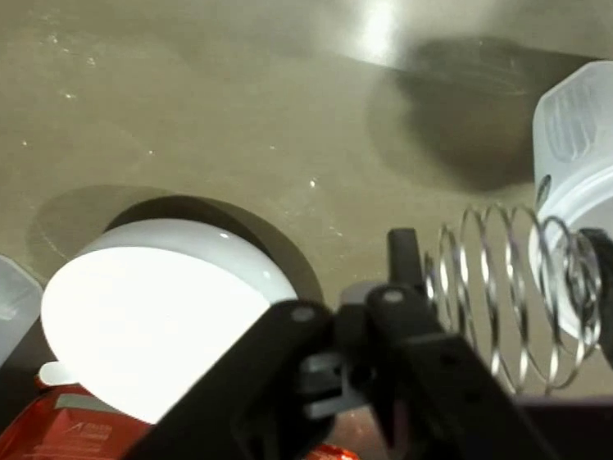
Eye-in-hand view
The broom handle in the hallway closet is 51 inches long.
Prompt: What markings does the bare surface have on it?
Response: It has small bright specks and glossy reflections scattered over it.

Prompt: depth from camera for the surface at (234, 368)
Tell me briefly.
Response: Roughly 4.1 in.

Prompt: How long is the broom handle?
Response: 51 inches.

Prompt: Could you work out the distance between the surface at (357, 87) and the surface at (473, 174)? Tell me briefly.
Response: roughly 3.4 in

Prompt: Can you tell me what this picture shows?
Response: A dark gripper reaches over a shiny brownish surface with a rounded white object, clear plastic containers, a metal wire coil and something red in a shiny wrapper around it.

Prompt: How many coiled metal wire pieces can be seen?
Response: There is one coiled metal wire piece.

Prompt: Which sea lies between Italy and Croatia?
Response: The Adriatic Sea lies between Italy and Croatia.

